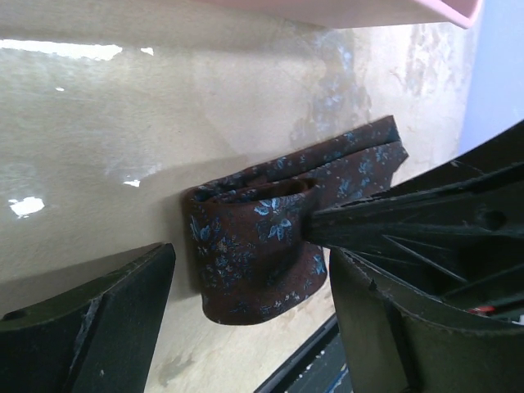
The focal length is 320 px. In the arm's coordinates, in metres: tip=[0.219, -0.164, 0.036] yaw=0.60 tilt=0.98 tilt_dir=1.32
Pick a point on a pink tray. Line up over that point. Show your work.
Pink tray: pixel (339, 14)
Where the gripper would land: (249, 251)
Error right in the image ≈ 0.068 m
Error up in the image ≈ 0.113 m
Image right, in the arm's axes = (cos(yaw), sin(yaw)) = (cos(0.60), sin(0.60)) = (0.825, 0.565)
Image up, in the arm's axes = (-sin(yaw), cos(yaw)) = (-0.565, 0.825)
Move = error right × image right + error up × image up = 0.068 × (0.825, 0.565) + 0.113 × (-0.565, 0.825) = (-0.008, 0.132) m
Target = tip + move = (0.219, -0.164) + (-0.008, 0.132) = (0.211, -0.032) m
Length of the move = √((-0.008)² + 0.132²) = 0.132 m
Lined up before the move (within 0.02 m)? 0.132 ≥ 0.02, so no
